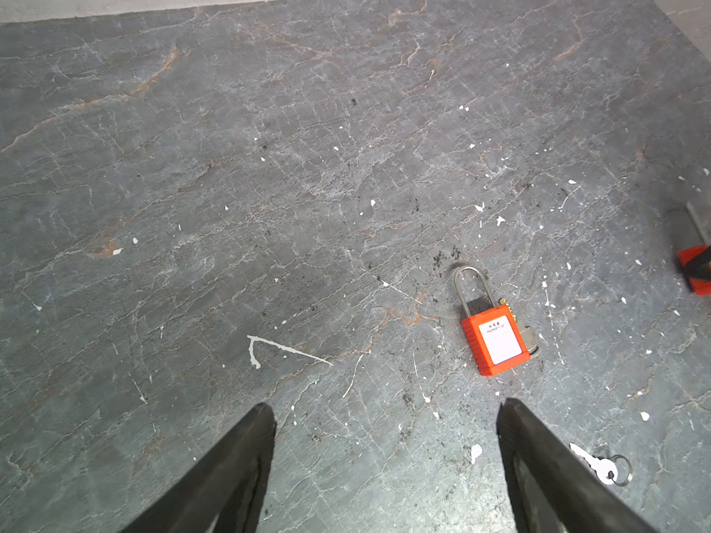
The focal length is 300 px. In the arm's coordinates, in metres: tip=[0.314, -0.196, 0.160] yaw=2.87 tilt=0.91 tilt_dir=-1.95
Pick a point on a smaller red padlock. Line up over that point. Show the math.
Smaller red padlock: pixel (493, 336)
Going straight down, the gripper lands at: (357, 412)
Error right in the picture ≈ 0.108 m
Error up in the picture ≈ 0.052 m
Picture right, in the arm's axes = (cos(yaw), sin(yaw)) = (cos(2.87), sin(2.87)) = (-0.963, 0.268)
Picture up, in the arm's axes = (-sin(yaw), cos(yaw)) = (-0.268, -0.963)
Move = error right × picture right + error up × picture up = 0.108 × (-0.963, 0.268) + 0.052 × (-0.268, -0.963) = (-0.118, -0.021) m
Target = tip + move = (0.314, -0.196) + (-0.118, -0.021) = (0.196, -0.217) m
Distance to move = √((-0.118)² + (-0.021)²) = 0.120 m
Lined up already (within 0.02 m)? 0.120 ≥ 0.02, so no
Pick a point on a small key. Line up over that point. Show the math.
Small key: pixel (603, 465)
Going straight down, the gripper lands at: (357, 412)
Error right in the picture ≈ 0.199 m
Error up in the picture ≈ -0.038 m
Picture right, in the arm's axes = (cos(yaw), sin(yaw)) = (cos(2.87), sin(2.87)) = (-0.963, 0.268)
Picture up, in the arm's axes = (-sin(yaw), cos(yaw)) = (-0.268, -0.963)
Move = error right × picture right + error up × picture up = 0.199 × (-0.963, 0.268) + (-0.038) × (-0.268, -0.963) = (-0.181, 0.090) m
Target = tip + move = (0.314, -0.196) + (-0.181, 0.090) = (0.133, -0.106) m
Distance to move = √((-0.181)² + 0.090²) = 0.202 m
Lined up already (within 0.02 m)? 0.202 ≥ 0.02, so no
